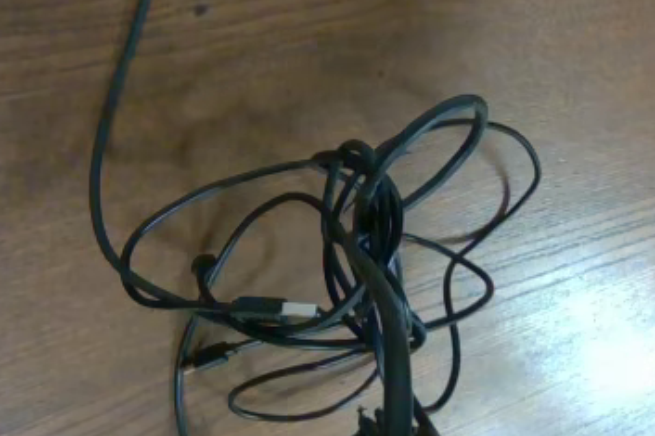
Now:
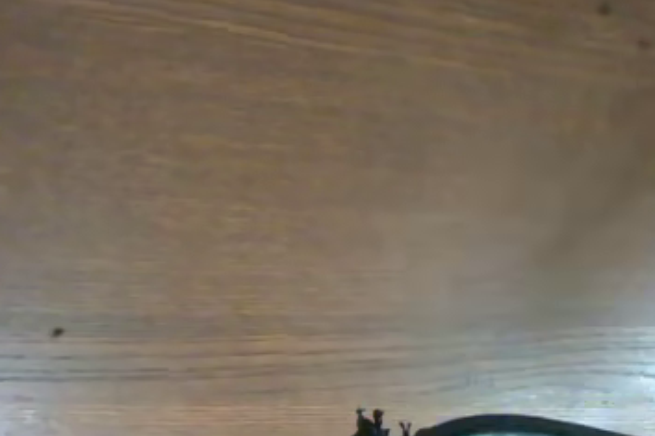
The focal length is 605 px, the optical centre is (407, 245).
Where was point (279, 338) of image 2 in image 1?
out of view
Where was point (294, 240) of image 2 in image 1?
out of view
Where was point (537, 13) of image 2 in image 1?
[51, 14]
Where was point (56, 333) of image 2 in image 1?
out of view
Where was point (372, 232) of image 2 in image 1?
out of view
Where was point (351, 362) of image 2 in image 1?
out of view
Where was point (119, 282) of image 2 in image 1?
out of view
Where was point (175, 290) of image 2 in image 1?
out of view
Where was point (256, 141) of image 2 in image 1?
out of view
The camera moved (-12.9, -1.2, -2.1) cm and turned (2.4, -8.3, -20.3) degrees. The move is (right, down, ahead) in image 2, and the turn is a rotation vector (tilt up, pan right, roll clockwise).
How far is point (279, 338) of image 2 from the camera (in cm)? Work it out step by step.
In image 1: out of view, so can't triangulate
Depth ~ 29.9 cm
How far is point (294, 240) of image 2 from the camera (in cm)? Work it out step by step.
In image 1: out of view, so can't triangulate
Depth ~ 28.7 cm
